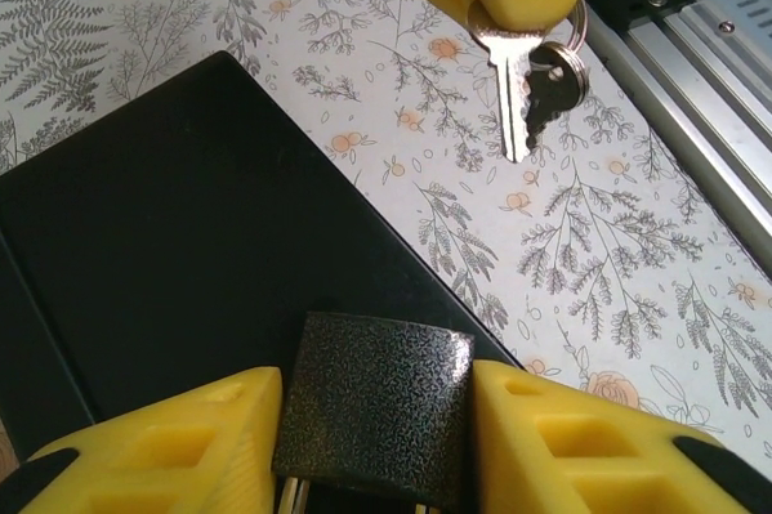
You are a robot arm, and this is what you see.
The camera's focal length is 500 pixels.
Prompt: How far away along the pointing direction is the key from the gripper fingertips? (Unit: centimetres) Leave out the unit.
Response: 2.4

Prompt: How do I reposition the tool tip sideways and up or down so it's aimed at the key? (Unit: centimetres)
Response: right 2.6 / up 4.8

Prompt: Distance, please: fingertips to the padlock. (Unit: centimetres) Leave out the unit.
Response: 1.3

